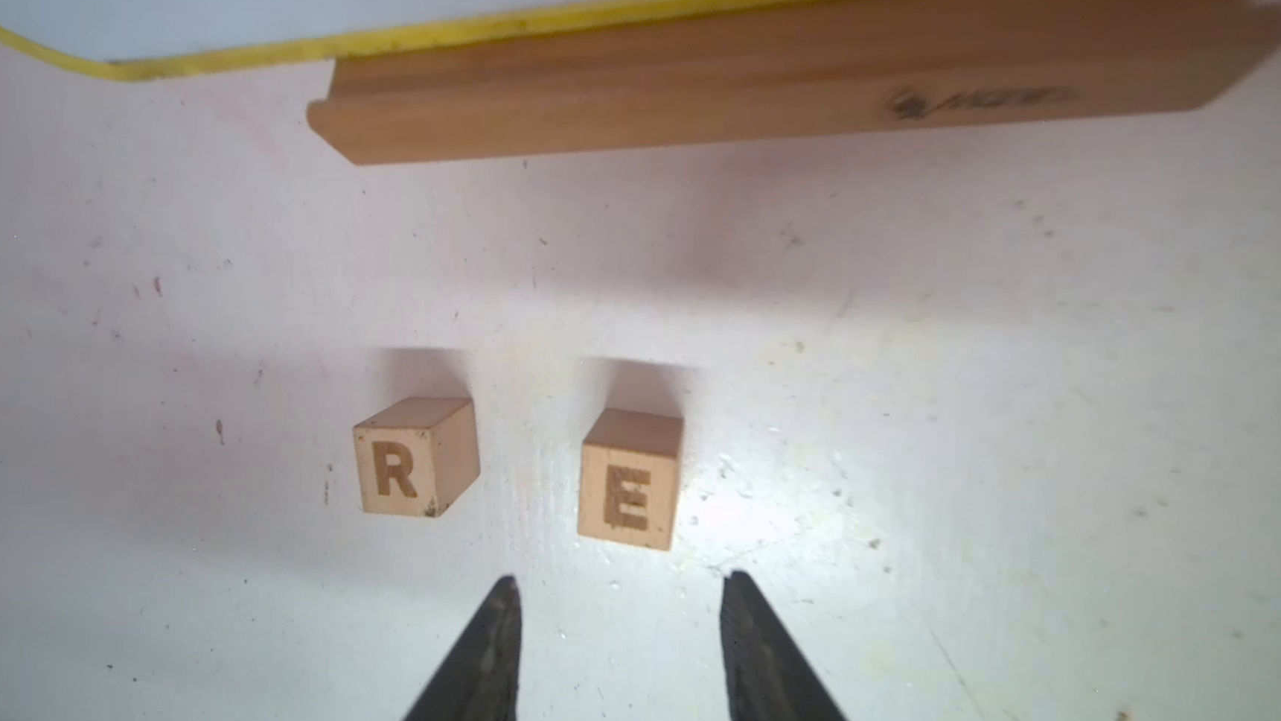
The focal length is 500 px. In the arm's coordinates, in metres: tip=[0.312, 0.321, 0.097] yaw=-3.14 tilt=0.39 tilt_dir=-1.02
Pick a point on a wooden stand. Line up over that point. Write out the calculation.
Wooden stand: at (787, 73)
Where the gripper would land: (673, 473)
Offset right in the image ≈ 0.026 m
Offset up in the image ≈ 0.095 m
Image right, in the arm's axes = (cos(yaw), sin(yaw)) = (cos(-3.14), sin(-3.14)) = (-1.000, -0.002)
Image up, in the arm's axes = (-sin(yaw), cos(yaw)) = (0.002, -1.000)
Move = offset right × image right + offset up × image up = 0.026 × (-1.000, -0.002) + 0.095 × (0.002, -1.000) = (-0.026, -0.095) m
New position = tip + move = (0.312, 0.321) + (-0.026, -0.095) = (0.286, 0.226) m
Length of the move = √((-0.026)² + (-0.095)²) = 0.098 m
Lined up before moving (within 0.02 m)? 0.098 ≥ 0.02, so no
